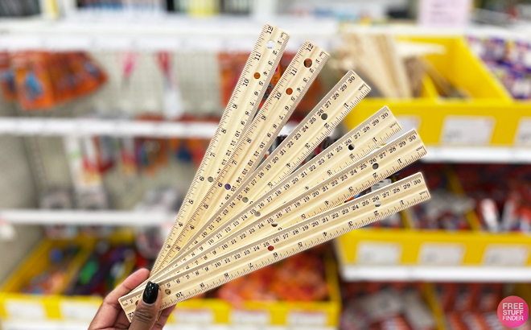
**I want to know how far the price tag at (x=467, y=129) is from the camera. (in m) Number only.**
1.06

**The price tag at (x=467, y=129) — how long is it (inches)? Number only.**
5

